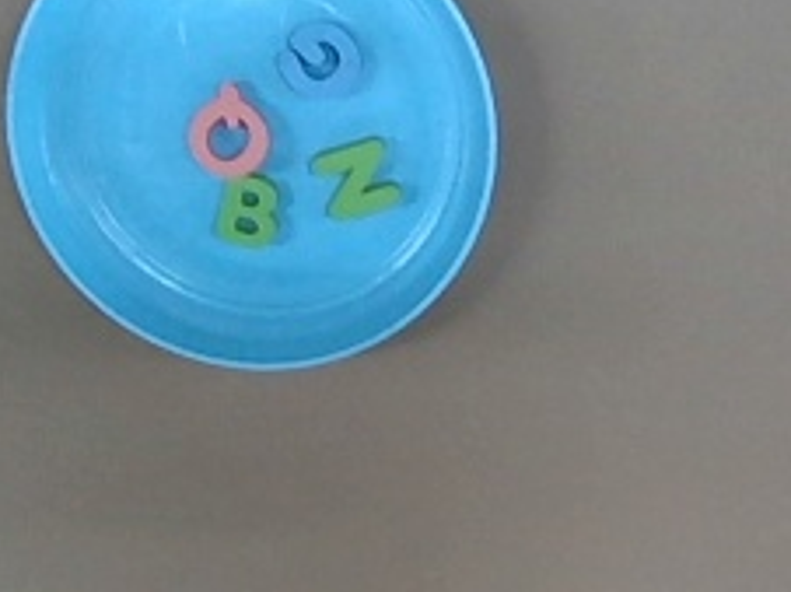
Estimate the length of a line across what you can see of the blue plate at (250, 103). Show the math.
Actual size ≈ 19.6 cm
Edges: (8, 126), (495, 126)
Apparent size = 495 − 8 = 487 px
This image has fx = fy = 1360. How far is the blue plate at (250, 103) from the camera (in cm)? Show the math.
Distance = focal length × actual size / apparent size = 1360 × 19.6 / 487 = 54.7 cm
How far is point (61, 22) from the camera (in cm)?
53.9
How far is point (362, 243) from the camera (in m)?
0.579
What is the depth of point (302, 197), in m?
0.574
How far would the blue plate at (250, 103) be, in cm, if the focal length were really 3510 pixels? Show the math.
Distance = focal length × actual size / apparent size = 3510 × 19.6 / 487 = 141.3 cm
